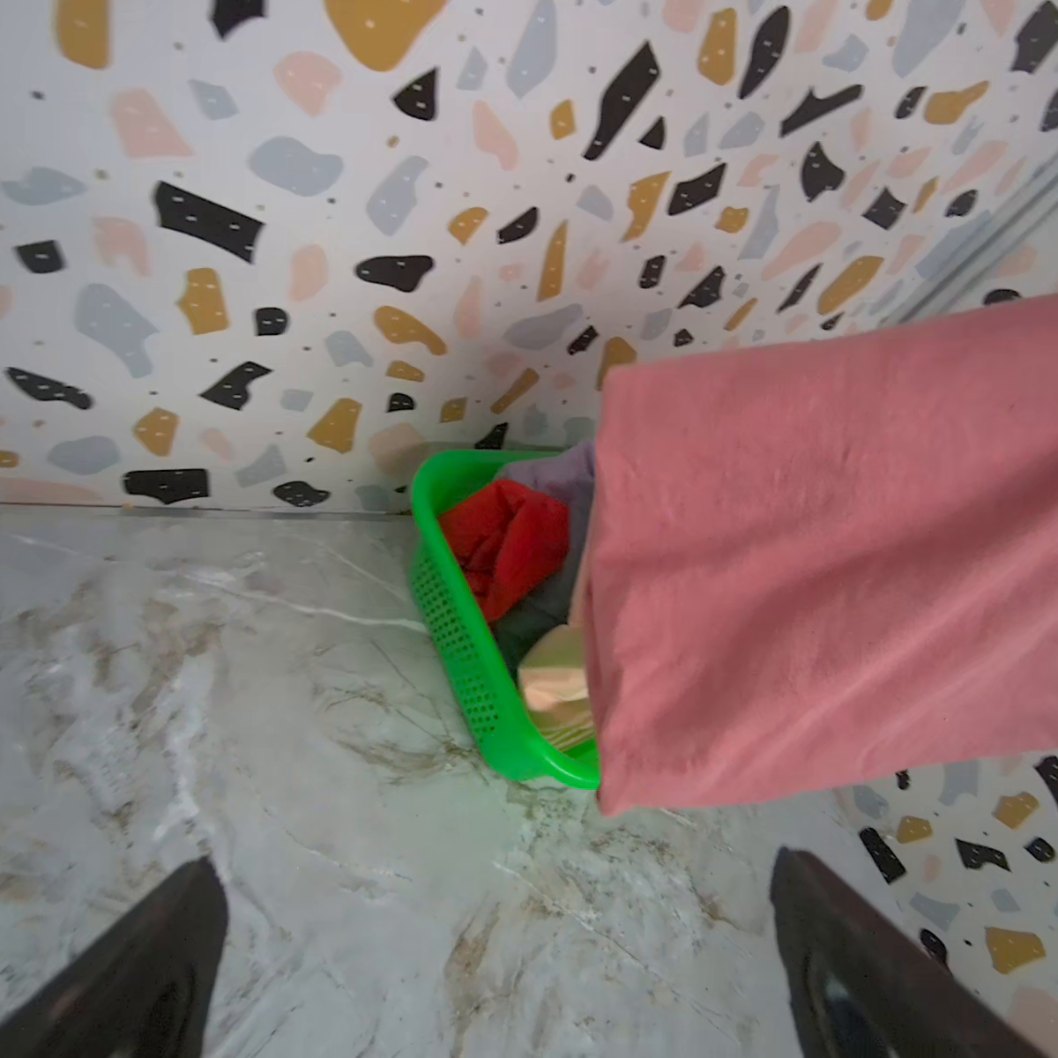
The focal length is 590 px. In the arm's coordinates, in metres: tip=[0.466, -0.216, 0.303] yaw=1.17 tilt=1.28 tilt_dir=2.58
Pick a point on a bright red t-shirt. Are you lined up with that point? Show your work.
Bright red t-shirt: at (503, 549)
Going straight down, the gripper lands: below the picture
Error right in the picture ≈ 0.100 m
Error up in the picture ≈ 0.263 m
Picture right, in the arm's axes = (cos(yaw), sin(yaw)) = (cos(1.17), sin(1.17)) = (0.390, 0.921)
Picture up, in the arm's axes = (-sin(yaw), cos(yaw)) = (-0.921, 0.390)
Move = error right · picture right + error up · picture up = 0.100 · (0.390, 0.921) + 0.263 · (-0.921, 0.390) = (-0.203, 0.195) m
Target = tip + move = (0.466, -0.216) + (-0.203, 0.195) = (0.263, -0.021) m
Length of the move = √((-0.203)² + 0.195²) = 0.281 m
Lined up (within 0.02 m)? 0.281 ≥ 0.02, so no
